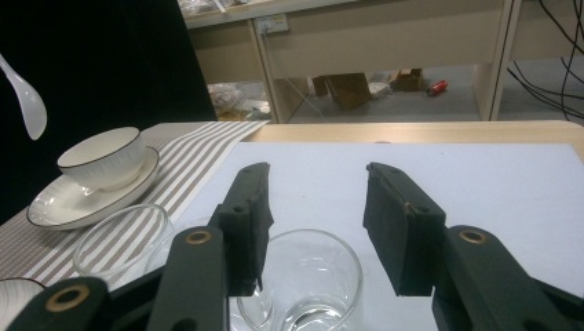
Which one's nearer, the bowl seen at <103, 159> or the spoon seen at <26, 104>?
the spoon
Give me the difference in range between point <218, 98> and point <57, 207>, the first being farther.
about 6.9 feet
Compare the depth of point <243, 98> and point <449, 119>; which is closer to the camera?
point <449, 119>
Which has more distance from the camera: point <164, 59> or point <430, 120>?
point <430, 120>
What depth does the camera see point <437, 106> at?
about 6.0 feet
What's the straight distance from point <437, 106> over to the bowl seen at <103, 159>?
about 6.1 feet
